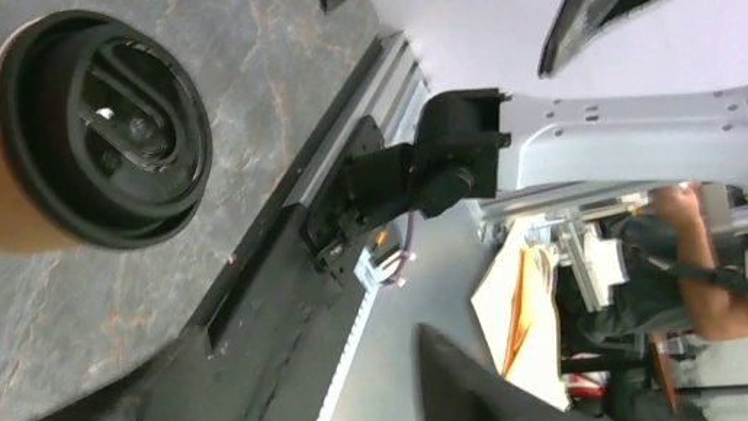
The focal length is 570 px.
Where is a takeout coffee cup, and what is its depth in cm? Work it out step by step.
Position in the image: (82, 147)
Edge pixels: (68, 12), (68, 246)
Span in the image = 246 - 12 = 234 px
Physical span ≈ 8.2 cm
Depth = focal length * physical span / span in the image = 570 * 8.2 / 234 = 20.0 cm
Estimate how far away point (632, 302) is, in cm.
149.7
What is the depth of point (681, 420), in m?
3.705
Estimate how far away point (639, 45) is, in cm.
64.5
